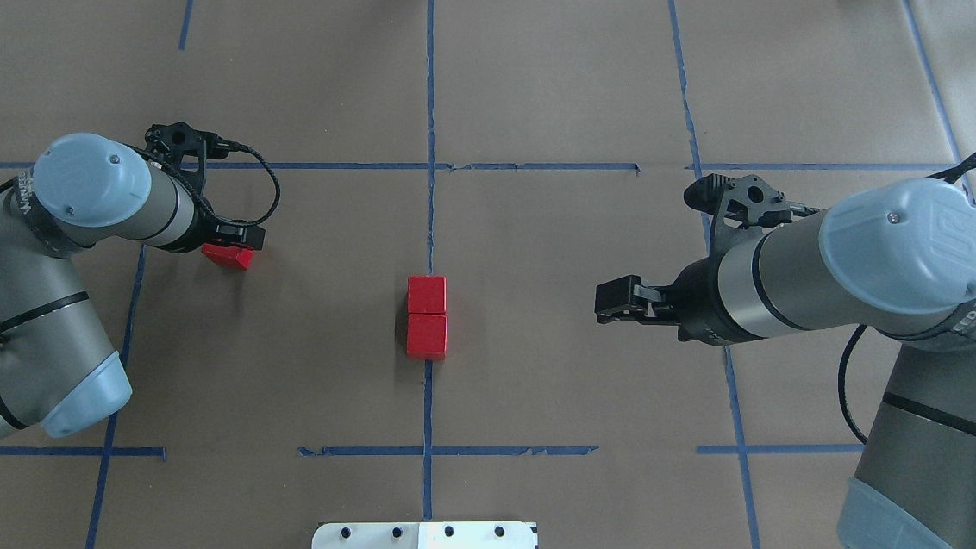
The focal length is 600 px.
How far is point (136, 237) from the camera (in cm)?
57.8
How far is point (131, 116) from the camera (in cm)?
92.6
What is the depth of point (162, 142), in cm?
64.4
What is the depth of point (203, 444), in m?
0.758
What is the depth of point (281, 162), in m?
0.896
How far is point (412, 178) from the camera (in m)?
0.890
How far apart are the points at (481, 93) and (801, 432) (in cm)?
64.1
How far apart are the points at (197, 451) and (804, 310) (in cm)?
68.8
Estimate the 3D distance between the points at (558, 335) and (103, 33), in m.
0.860
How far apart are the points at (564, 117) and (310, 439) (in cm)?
59.0
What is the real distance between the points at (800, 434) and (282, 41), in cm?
93.7
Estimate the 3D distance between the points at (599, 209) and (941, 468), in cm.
54.3
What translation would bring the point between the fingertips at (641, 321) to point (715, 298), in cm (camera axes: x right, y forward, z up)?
0.8, -15.4, 4.0
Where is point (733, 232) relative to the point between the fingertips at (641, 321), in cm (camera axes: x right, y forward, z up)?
2.4, -15.1, 9.2
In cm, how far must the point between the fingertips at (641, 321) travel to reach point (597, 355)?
18.2
